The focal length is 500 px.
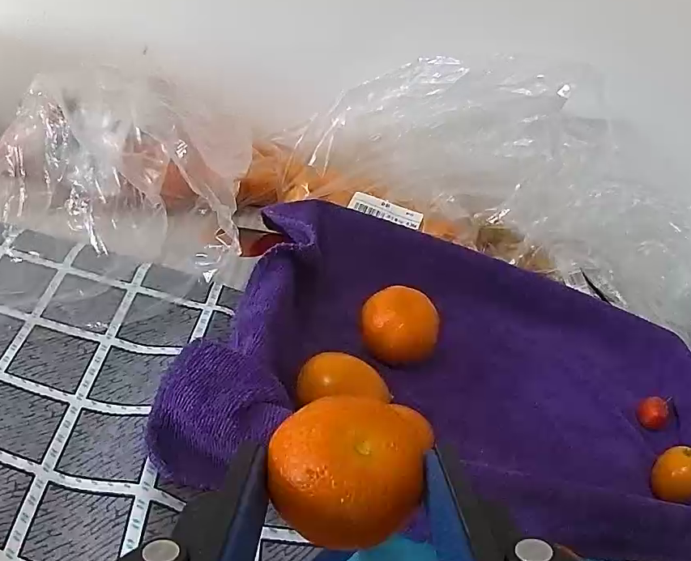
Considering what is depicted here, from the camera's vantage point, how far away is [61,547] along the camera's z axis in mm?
127

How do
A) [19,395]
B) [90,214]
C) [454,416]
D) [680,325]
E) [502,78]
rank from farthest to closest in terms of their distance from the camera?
[680,325], [502,78], [90,214], [454,416], [19,395]

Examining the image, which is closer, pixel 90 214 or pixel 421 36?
pixel 90 214

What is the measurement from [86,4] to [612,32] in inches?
19.88

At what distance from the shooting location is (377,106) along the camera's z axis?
39.5 centimetres

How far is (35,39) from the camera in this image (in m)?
0.38

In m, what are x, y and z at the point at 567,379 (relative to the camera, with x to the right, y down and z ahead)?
(0.148, 0.063, 0.303)

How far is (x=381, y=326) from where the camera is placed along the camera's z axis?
24.7 centimetres

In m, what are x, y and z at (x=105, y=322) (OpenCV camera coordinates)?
(-0.117, 0.018, 0.223)

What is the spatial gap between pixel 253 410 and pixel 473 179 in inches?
12.78

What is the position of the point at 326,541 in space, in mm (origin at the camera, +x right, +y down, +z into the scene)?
(-5, 61, 106)

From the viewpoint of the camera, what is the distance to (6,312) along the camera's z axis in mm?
205

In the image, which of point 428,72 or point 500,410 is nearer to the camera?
point 500,410

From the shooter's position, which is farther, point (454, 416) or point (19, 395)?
point (454, 416)

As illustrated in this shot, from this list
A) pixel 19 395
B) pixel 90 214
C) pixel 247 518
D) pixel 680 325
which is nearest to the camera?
pixel 247 518

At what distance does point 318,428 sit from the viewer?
113 millimetres

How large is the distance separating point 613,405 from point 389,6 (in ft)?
1.22

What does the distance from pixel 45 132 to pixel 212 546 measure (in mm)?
288

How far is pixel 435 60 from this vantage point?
374 mm

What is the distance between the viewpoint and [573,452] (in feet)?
0.80

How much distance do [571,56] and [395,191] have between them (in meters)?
0.23

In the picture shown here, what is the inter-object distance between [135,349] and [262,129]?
27.9 centimetres

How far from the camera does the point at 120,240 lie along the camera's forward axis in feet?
0.86
